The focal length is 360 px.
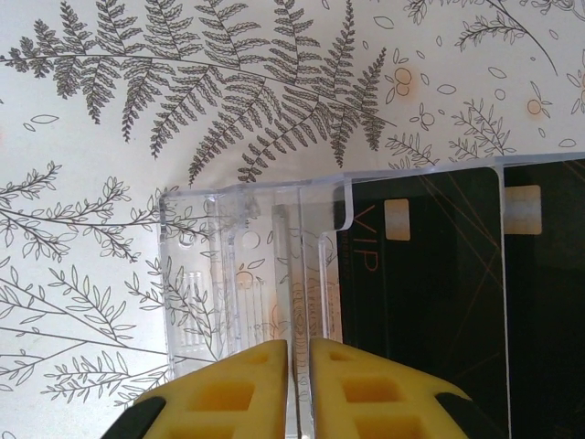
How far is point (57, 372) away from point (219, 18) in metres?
0.161

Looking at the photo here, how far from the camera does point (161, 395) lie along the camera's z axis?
0.211 ft

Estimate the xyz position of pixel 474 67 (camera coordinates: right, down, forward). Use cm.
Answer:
(9.3, -7.8, 18.2)

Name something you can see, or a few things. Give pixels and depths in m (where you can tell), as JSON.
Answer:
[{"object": "thin black credit cards", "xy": [430, 302], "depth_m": 0.091}, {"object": "clear plastic stand", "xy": [196, 274]}]

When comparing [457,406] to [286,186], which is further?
[286,186]

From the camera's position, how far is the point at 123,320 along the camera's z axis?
14.6 centimetres

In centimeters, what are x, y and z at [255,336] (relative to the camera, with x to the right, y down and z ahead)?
(-1.8, 5.2, 15.9)

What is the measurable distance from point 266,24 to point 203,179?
75 mm

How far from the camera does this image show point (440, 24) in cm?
17.7

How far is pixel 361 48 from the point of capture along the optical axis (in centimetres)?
16.8

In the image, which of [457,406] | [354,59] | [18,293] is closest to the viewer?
[457,406]

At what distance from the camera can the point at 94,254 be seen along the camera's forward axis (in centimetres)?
14.3

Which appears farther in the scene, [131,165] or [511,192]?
[131,165]

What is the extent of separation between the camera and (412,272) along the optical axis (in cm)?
9.5

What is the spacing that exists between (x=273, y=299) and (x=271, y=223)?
0.034 meters

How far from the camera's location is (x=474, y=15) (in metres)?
0.182

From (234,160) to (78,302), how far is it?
86mm

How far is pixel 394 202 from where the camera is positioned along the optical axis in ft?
0.326
